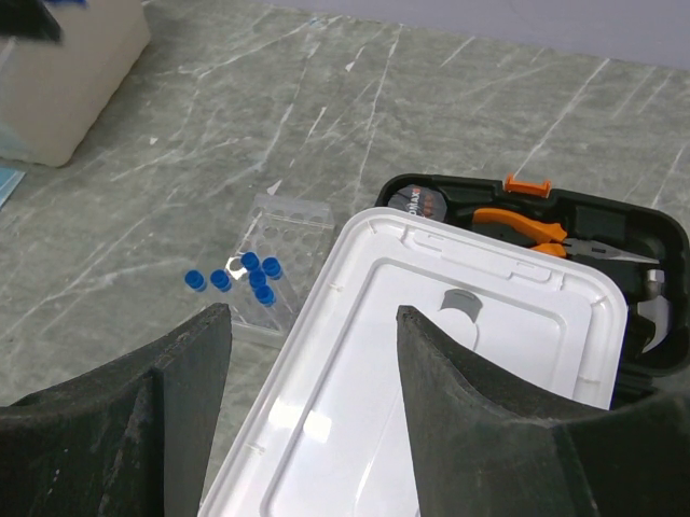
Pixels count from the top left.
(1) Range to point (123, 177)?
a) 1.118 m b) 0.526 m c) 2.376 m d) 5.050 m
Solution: b
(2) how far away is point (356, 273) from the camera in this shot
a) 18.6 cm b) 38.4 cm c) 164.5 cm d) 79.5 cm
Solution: b
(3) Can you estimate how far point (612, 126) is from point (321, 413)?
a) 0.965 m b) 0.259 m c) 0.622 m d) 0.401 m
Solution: d
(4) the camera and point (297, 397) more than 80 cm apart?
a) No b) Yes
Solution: a
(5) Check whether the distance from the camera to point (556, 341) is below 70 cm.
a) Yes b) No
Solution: a
